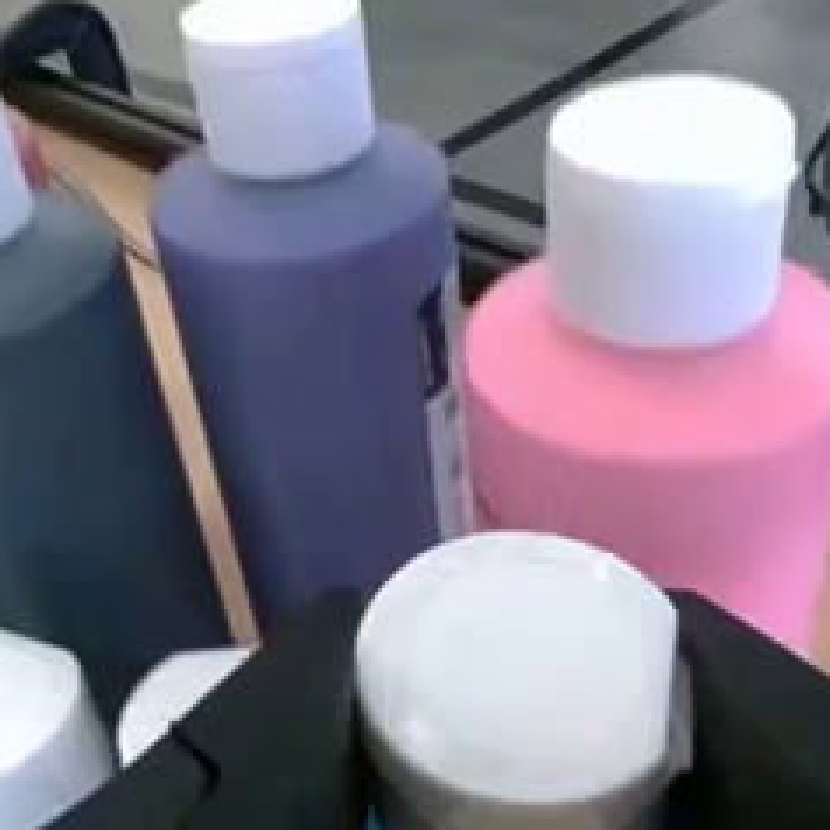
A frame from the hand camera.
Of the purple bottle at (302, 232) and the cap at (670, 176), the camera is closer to the cap.
